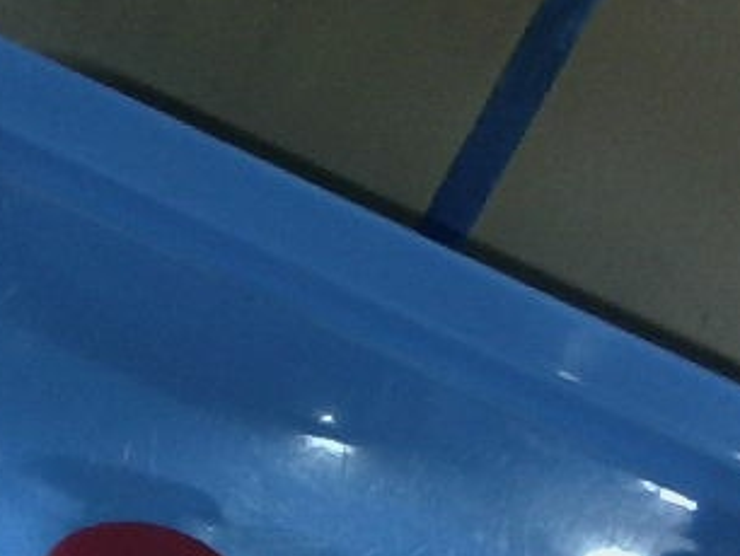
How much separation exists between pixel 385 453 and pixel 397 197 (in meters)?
0.053

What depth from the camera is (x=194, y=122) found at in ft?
0.735

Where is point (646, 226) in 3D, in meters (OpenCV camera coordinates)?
(0.056, -0.010, 0.239)

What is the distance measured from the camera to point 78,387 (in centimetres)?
22.3

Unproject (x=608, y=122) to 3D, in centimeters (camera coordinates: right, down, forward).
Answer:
(4.7, -3.1, 23.6)

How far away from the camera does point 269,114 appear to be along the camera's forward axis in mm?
226

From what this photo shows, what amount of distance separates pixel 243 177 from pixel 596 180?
0.079 meters

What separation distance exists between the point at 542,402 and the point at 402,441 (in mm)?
30

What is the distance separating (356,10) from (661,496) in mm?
118

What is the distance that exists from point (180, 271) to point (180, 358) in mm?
18

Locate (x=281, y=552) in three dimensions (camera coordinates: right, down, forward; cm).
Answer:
(-1.8, 5.8, 23.2)

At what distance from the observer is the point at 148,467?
0.744 feet

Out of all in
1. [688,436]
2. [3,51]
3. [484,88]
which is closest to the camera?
[3,51]

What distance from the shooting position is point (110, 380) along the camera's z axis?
0.224 m

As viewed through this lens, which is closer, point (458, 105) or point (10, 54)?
point (10, 54)

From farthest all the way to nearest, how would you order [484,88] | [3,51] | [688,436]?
1. [484,88]
2. [688,436]
3. [3,51]

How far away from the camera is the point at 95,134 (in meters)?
0.192

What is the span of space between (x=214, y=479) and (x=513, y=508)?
0.207 ft

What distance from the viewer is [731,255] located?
0.242 m

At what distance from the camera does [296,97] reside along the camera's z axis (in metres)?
0.227

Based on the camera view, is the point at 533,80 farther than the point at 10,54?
Yes

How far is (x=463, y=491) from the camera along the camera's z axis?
23.6cm

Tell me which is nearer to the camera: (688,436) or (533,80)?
(688,436)
